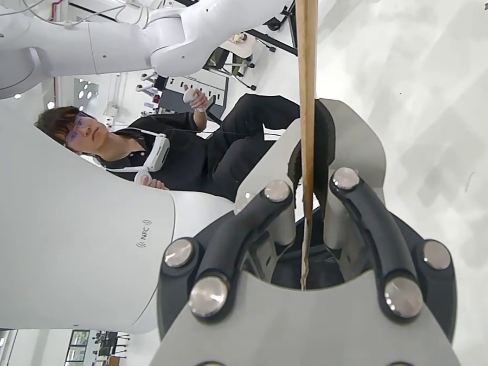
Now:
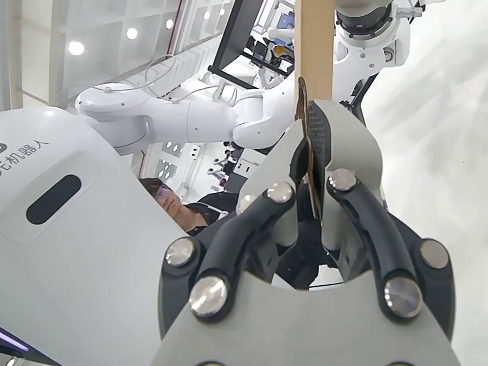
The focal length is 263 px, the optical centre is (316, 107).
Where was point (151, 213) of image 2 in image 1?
[67, 159]
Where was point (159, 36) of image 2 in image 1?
out of view
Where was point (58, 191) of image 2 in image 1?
out of view
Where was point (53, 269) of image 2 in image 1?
out of view
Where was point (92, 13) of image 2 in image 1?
out of view
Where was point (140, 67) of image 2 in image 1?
out of view
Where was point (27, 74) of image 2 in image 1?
out of view
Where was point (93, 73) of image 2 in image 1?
out of view
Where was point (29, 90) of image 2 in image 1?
out of view
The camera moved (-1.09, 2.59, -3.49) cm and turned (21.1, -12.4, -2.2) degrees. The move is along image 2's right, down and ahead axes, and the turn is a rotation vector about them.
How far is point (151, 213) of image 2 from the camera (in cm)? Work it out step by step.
Match in image 1: (67, 159)
Lens distortion: too large to triangulate
Depth by eye ≈ 38.2 cm
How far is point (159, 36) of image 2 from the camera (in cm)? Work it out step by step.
Match in image 1: out of view, so can't triangulate
Depth by eye ≈ 502.9 cm
